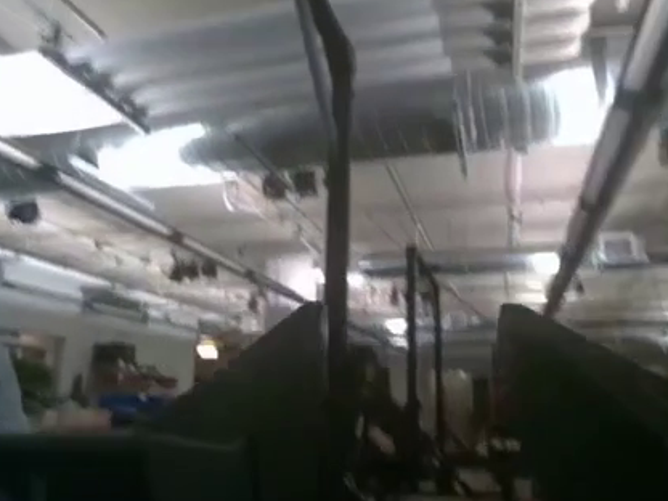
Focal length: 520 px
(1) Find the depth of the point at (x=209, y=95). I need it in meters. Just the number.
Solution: 2.269
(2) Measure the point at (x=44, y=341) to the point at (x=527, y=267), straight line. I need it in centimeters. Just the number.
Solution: 374.1
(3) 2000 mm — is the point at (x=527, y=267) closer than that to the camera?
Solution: No.
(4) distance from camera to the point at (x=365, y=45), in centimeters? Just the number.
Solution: 198.4
